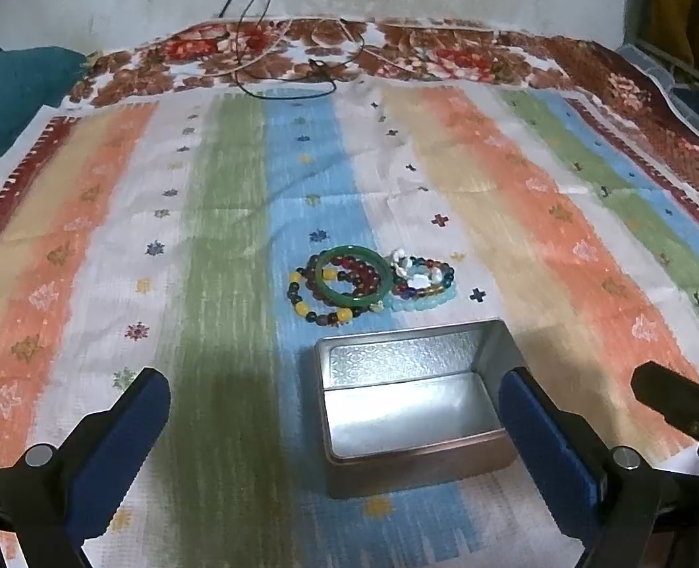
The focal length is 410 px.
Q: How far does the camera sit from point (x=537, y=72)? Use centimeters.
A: 88
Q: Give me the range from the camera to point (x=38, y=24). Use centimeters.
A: 70
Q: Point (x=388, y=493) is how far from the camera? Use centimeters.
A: 25
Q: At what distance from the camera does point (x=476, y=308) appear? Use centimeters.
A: 38
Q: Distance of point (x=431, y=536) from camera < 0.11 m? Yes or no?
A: no
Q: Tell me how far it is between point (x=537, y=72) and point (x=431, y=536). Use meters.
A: 1.07
